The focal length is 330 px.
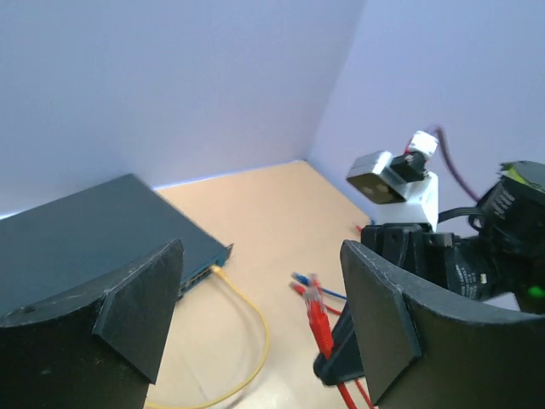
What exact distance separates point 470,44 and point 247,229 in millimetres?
590

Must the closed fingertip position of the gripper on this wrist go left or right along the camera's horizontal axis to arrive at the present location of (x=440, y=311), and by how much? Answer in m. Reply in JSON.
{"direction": "right", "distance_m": 0.041}

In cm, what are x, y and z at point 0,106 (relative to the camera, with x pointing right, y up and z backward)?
(-41.2, 15.3, -49.5)

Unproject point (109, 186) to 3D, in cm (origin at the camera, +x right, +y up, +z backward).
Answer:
(-33.1, 4.6, -66.3)

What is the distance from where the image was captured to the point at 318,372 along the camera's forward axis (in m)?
0.226

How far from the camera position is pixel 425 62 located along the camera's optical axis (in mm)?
725

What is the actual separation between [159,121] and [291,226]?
369mm

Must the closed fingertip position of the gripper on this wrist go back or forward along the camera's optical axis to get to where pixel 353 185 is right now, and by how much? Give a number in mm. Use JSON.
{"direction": "forward", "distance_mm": 137}

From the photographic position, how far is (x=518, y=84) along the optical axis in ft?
2.001

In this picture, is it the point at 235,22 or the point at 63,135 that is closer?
the point at 63,135

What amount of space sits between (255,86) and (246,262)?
15.59 inches

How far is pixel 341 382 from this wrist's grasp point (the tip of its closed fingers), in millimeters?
138

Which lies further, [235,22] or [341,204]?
[341,204]

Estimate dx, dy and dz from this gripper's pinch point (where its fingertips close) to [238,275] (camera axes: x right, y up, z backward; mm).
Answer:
(-65, -111, -491)

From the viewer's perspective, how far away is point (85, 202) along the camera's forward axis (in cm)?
61.5

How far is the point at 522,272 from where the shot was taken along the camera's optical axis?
10.66 inches

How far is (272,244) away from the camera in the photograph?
0.729 m

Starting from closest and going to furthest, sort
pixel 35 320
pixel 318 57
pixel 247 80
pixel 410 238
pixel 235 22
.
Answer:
pixel 35 320 → pixel 410 238 → pixel 235 22 → pixel 247 80 → pixel 318 57

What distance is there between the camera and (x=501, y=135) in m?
0.646

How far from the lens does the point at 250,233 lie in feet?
2.424

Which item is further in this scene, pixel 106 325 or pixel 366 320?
pixel 366 320

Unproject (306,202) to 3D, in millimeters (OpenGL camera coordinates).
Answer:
(84, 18, -881)

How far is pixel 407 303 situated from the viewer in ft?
0.272

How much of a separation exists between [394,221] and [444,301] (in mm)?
206

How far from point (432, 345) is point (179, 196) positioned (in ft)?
2.436

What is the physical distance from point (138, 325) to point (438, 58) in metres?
0.799

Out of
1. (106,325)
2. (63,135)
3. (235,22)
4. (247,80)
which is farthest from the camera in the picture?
(247,80)
